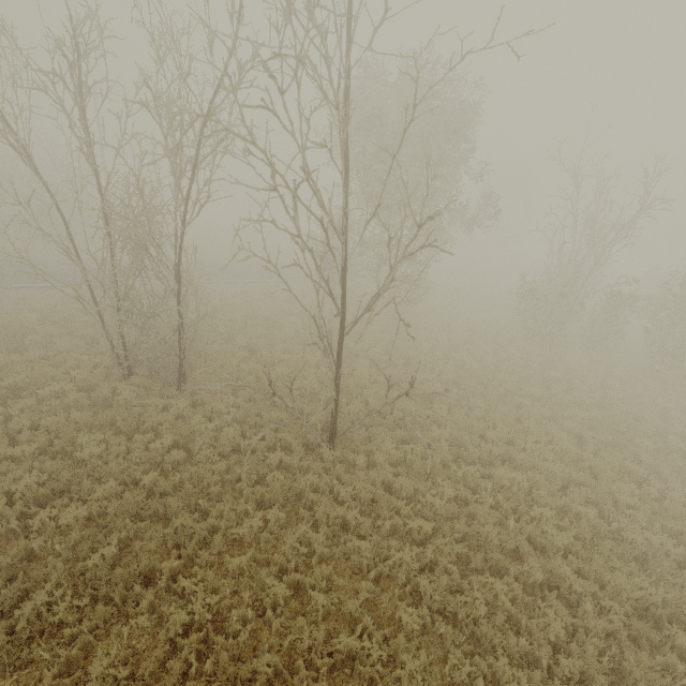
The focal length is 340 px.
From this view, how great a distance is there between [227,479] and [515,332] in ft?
63.8

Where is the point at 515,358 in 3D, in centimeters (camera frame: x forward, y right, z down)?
(1805, 905, 82)

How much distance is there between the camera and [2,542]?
6.70 metres

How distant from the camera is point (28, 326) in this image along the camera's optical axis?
14.5m

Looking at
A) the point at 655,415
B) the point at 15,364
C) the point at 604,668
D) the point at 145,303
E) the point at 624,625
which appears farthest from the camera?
the point at 145,303

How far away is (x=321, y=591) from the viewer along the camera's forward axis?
257 inches

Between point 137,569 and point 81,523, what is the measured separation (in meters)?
2.08

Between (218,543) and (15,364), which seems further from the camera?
(15,364)

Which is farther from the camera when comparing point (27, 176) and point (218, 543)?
point (27, 176)

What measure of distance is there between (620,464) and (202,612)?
40.5 feet

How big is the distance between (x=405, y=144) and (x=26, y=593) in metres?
21.4

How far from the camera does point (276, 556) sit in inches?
268

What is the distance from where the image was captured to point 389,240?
7836 millimetres

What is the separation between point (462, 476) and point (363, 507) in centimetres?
308

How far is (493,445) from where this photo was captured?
10281mm

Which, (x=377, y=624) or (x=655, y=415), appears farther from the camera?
(x=655, y=415)

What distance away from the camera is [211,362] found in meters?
13.5

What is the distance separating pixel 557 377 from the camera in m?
15.3

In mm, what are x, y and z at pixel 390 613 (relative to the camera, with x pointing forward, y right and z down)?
(6359, 884, 5018)

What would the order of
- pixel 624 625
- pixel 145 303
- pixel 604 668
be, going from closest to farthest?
pixel 604 668 → pixel 624 625 → pixel 145 303
